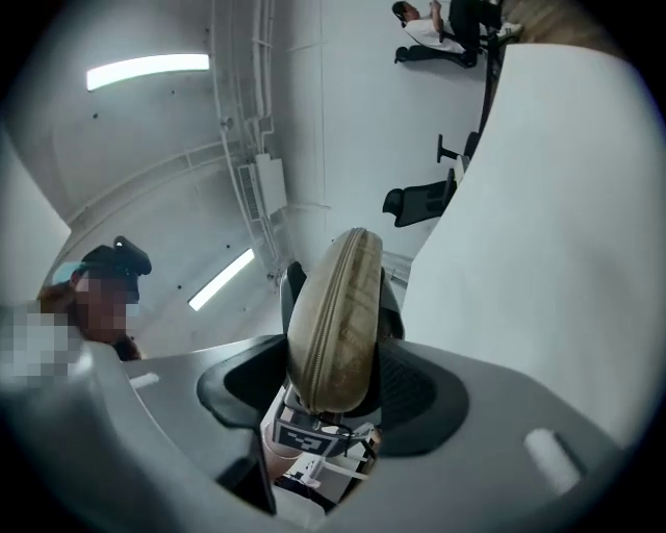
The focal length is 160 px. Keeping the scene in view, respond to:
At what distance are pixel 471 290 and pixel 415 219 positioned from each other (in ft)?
3.59

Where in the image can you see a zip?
(335, 303)

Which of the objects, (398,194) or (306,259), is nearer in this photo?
(398,194)

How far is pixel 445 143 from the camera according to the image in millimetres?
1323

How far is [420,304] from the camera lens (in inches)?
17.20

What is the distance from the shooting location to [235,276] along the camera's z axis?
2.62 m

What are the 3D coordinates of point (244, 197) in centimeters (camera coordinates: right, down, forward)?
(-124.6, -92.5, 201.1)

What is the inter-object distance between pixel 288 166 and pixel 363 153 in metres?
1.31

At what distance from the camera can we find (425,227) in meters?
2.07

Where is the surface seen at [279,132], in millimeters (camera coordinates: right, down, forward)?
(-834, -2109, 2083)

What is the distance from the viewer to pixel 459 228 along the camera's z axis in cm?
29.8

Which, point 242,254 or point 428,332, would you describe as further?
point 242,254

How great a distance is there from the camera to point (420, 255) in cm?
60.2

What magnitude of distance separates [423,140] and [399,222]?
1.24 metres

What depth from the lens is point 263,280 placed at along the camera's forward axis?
10.712 ft

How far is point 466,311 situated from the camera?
20.0 cm

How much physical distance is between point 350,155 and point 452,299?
2273 mm

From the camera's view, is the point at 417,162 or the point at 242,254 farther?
the point at 242,254
